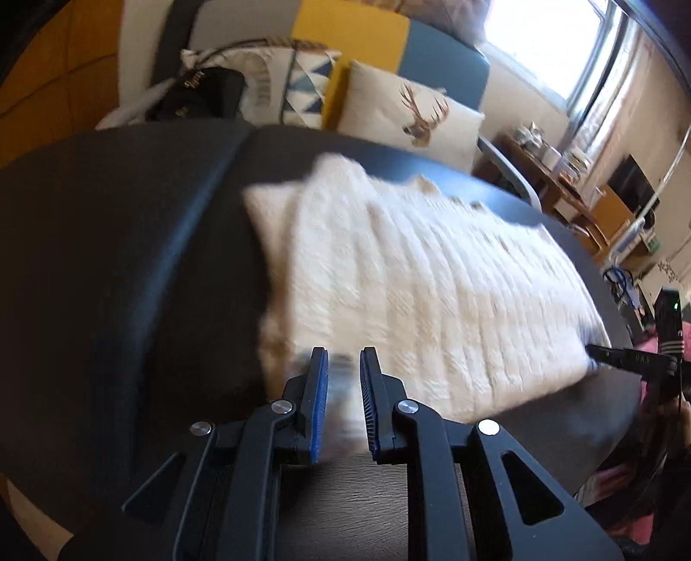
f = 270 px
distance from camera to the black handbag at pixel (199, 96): 48.4cm
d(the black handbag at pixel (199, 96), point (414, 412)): 79.5cm
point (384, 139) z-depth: 69.8cm
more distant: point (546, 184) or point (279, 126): Point (546, 184)
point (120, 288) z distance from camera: 14.5cm
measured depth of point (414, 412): 7.4cm
